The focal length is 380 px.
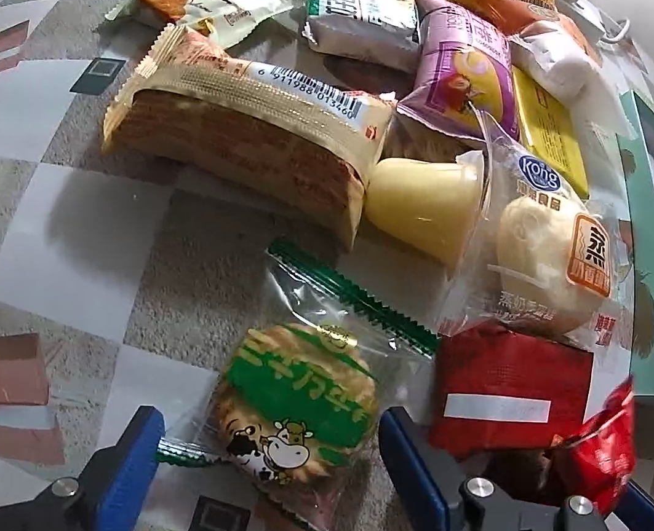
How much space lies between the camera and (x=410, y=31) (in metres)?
0.152

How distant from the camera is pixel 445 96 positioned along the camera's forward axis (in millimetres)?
137

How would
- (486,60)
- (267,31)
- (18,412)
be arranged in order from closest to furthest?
(18,412) → (486,60) → (267,31)

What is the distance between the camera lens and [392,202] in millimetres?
126

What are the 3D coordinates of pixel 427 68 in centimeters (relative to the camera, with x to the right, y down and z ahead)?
(4.5, -8.4, 14.2)

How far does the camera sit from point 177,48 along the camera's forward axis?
11.3 cm

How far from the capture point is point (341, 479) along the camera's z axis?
111 mm

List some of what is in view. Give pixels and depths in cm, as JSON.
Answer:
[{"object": "green cracker packet", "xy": [298, 412], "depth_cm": 10.4}]

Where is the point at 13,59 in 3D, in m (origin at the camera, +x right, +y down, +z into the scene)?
(-0.163, -0.125, 0.131)

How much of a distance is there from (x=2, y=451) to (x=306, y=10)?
23.7 centimetres

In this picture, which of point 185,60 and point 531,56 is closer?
point 185,60

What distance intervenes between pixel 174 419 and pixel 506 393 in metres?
0.106

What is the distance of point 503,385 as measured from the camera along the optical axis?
0.323 ft

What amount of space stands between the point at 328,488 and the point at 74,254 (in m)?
0.122

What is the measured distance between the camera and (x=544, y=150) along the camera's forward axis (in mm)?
156

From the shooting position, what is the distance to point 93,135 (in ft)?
0.426

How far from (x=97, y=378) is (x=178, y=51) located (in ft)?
0.390

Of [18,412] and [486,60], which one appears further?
[486,60]
